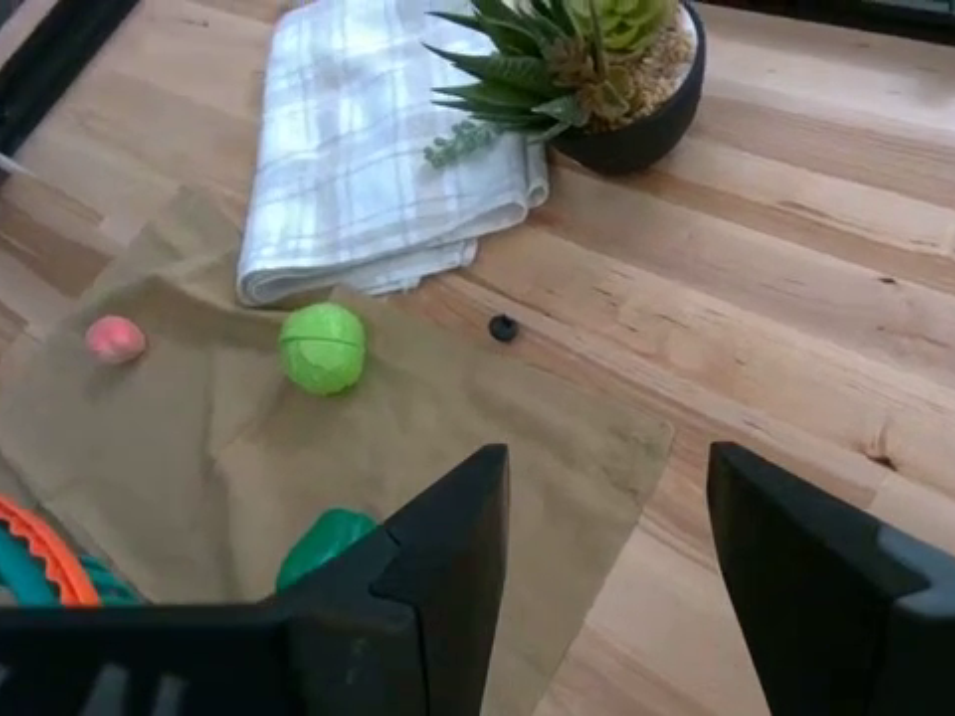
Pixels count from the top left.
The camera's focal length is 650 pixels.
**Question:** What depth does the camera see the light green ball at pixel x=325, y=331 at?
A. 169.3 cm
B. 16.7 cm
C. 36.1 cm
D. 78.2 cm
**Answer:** C.

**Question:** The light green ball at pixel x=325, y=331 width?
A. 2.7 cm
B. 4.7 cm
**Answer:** B.

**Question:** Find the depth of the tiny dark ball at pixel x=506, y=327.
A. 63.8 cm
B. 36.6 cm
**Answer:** B.

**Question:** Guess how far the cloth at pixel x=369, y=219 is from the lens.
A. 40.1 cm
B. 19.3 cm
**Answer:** A.

